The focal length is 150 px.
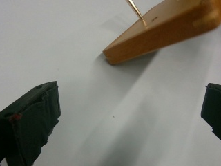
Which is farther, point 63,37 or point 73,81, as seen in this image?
point 63,37

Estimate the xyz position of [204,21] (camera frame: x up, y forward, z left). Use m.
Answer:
(0.040, 0.096, -0.062)

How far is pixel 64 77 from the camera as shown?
0.556ft

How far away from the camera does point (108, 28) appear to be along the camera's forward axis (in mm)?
237

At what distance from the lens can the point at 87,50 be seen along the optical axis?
20.0 centimetres

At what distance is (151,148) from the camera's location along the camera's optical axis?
0.455ft

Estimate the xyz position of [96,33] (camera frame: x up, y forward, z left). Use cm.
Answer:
(7.4, 22.4, 2.1)

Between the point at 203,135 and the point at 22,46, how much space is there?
232 millimetres

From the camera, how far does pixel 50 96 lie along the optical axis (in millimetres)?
80

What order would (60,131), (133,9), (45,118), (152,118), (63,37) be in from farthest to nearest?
(133,9), (63,37), (152,118), (60,131), (45,118)

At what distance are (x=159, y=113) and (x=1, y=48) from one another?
0.642 feet

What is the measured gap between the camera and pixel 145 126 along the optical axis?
151 mm

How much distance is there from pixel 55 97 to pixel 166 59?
0.18 meters

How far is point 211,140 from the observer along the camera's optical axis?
0.15 meters

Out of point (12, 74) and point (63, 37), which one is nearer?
point (12, 74)

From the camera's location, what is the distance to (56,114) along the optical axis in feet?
0.28
